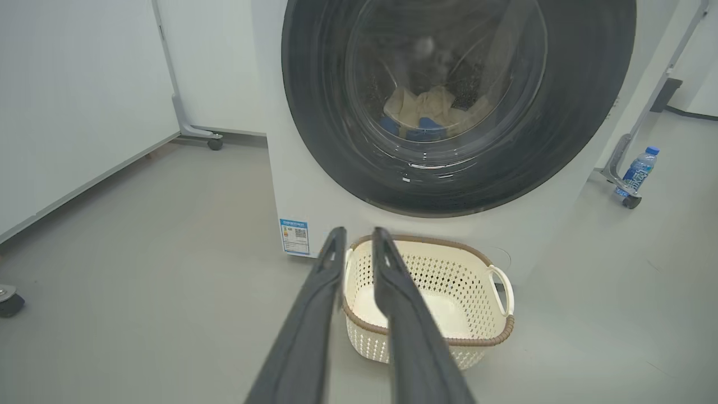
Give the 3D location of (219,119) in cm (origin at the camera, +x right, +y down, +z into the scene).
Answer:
(-59.5, -32.6, 117.2)

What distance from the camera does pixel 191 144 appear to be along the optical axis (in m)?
1.31

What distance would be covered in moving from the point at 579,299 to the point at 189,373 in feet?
2.87

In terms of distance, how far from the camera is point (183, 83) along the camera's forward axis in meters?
1.11

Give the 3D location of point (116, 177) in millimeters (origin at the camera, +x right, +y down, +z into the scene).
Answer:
(-932, -66, 1032)

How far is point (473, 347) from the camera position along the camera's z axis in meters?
0.42

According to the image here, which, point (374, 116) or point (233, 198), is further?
point (233, 198)

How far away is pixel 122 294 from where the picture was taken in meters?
0.61

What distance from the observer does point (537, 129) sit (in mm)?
423

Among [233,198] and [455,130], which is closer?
[455,130]

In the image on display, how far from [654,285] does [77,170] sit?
1.73 meters

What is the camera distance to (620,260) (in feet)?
2.57

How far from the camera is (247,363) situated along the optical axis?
507mm

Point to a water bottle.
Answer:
[636, 173]

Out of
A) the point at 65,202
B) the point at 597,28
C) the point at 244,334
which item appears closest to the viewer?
the point at 597,28

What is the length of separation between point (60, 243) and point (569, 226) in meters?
1.56

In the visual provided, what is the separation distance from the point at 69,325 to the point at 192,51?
37.55 inches

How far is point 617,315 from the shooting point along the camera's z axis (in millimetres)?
624
